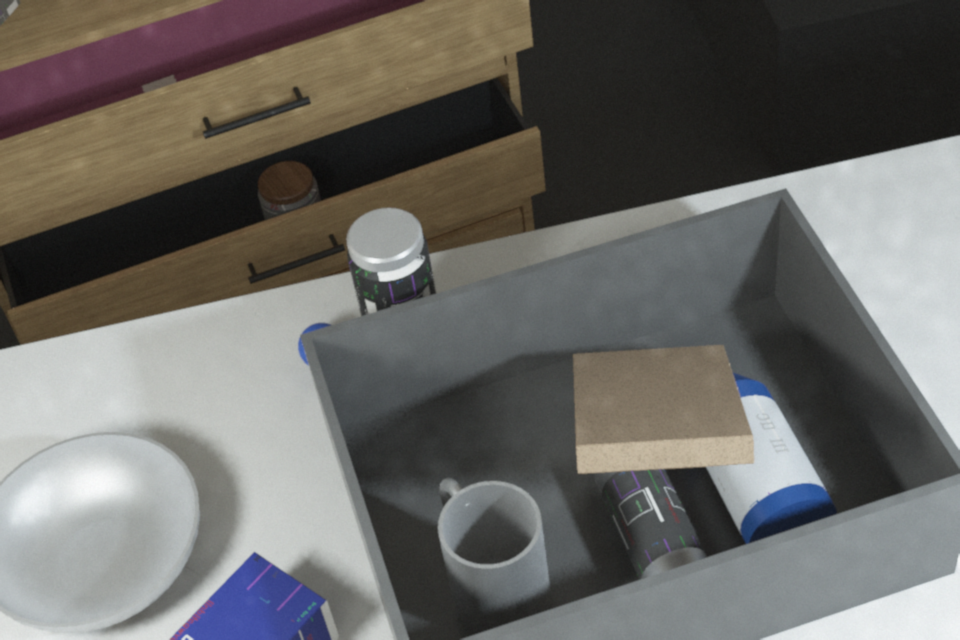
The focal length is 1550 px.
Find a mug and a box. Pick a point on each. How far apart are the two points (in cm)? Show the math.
Mug: at (489, 539), depth ≈ 114.6 cm
Box: at (658, 410), depth ≈ 107.2 cm
Gap in the image plane ≈ 15.3 cm
Depth gap = 114.6 − 107.2 = 7.4 cm
Straight-line distance = √(gap in the image plane² + depth gap²) = √(15.3² + 7.4²) = 17.0 cm
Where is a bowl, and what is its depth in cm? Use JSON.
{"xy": [93, 531], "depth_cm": 122.3}
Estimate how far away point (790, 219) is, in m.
1.221
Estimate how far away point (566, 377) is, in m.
1.278
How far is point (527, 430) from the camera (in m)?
1.247
